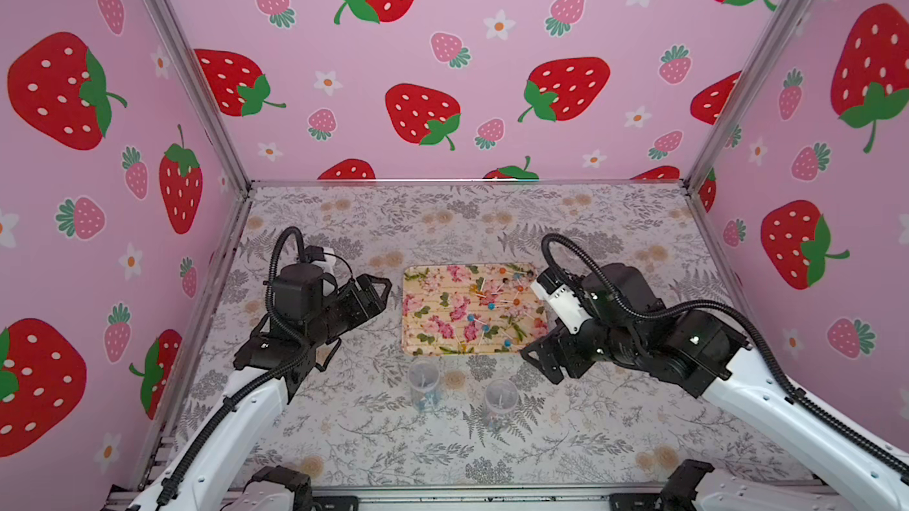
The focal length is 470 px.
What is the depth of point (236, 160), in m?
1.196
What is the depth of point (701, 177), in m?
1.239
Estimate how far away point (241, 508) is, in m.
0.580
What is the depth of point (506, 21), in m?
0.950
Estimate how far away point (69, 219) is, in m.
0.702
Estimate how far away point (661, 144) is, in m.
1.192
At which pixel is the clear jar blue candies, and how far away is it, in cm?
(426, 386), 79.4 cm
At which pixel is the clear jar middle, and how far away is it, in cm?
(502, 395), 91.4 cm
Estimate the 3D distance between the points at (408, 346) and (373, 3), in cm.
68.0
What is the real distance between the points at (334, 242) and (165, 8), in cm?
56.9
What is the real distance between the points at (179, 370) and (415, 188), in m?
0.669
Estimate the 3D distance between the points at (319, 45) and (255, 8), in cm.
13.6
